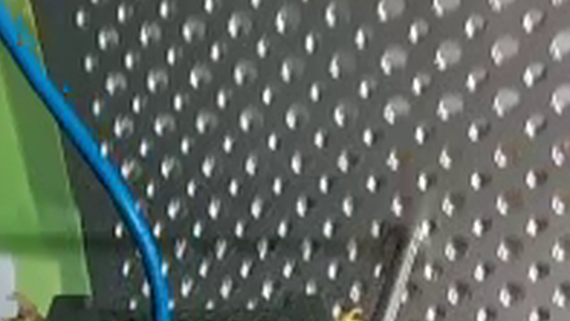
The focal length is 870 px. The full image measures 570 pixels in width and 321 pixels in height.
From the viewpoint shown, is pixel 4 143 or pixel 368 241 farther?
pixel 4 143

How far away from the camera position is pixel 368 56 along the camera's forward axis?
353 mm

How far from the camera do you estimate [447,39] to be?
0.34 m

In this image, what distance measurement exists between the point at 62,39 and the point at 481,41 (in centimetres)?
17.5

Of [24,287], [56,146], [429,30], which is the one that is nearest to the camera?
[429,30]

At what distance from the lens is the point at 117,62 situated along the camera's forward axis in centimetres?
37.8

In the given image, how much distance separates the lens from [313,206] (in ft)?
1.24

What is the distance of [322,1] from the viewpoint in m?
0.35

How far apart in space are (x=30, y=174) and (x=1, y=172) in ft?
0.05

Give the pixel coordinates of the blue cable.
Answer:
(53,99)

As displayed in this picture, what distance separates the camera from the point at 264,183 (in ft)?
1.24

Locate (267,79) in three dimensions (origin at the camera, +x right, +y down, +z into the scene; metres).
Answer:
(-0.007, -0.033, 0.365)

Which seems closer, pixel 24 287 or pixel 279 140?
pixel 279 140

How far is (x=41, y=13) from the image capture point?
0.38 metres

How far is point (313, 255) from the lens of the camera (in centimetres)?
38.4

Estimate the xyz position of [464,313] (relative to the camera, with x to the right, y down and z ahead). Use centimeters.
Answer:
(7.5, 6.5, 37.4)

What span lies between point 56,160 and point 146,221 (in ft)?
0.17
